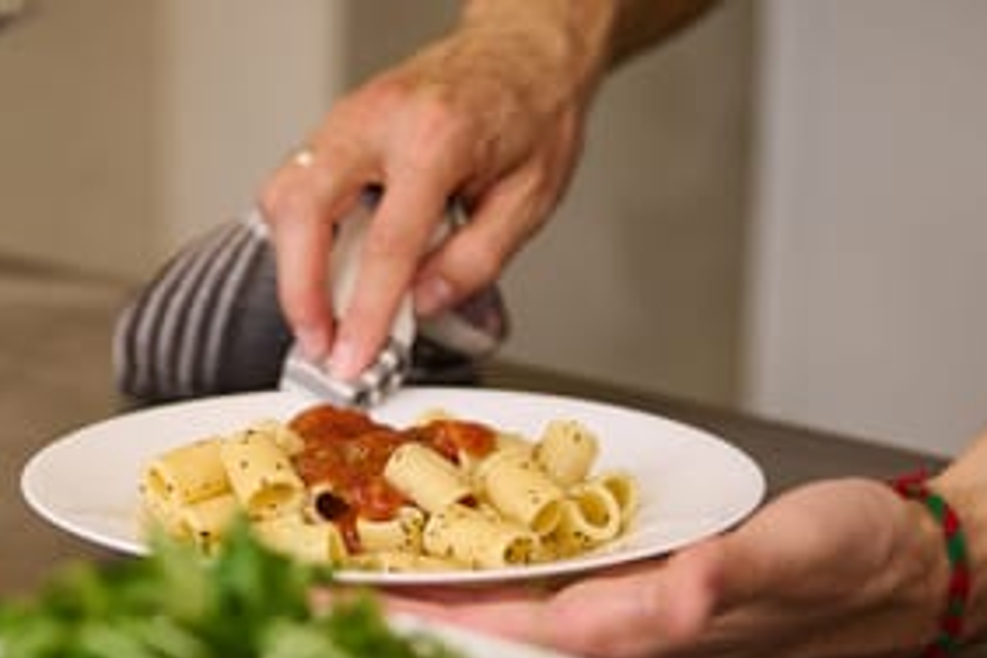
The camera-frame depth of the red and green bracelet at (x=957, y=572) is four feet.
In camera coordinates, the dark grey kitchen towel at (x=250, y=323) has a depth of five feet.
